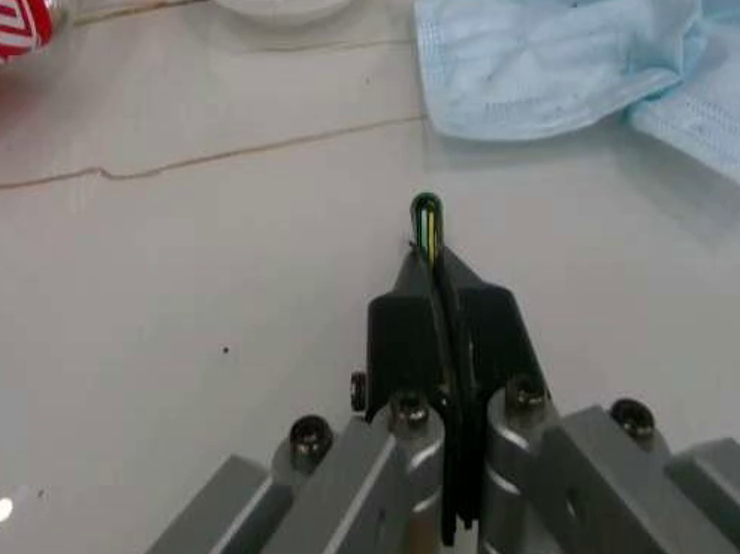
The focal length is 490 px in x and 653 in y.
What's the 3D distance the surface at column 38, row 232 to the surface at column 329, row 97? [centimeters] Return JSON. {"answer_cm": 10.3}
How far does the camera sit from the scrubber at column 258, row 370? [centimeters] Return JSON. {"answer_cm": null}
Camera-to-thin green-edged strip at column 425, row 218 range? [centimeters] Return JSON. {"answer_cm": 13.5}
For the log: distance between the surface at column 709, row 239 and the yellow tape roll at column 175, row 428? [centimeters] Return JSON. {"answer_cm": null}
